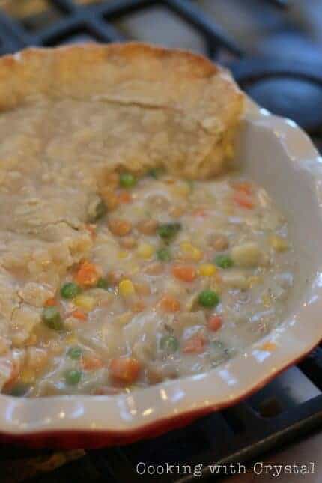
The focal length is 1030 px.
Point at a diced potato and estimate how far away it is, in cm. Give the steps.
Location: (247, 254)
Endpoints: (231, 254), (263, 254)
Span in pixels = 263 - 231 = 32 px
Actual span ≈ 1.4 cm
Depth = focal length · actual span / span in pixels = 1030 · 1.4 / 32 = 45.1 cm
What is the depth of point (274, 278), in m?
0.452
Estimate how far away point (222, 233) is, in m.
0.474
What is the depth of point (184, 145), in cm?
51.0
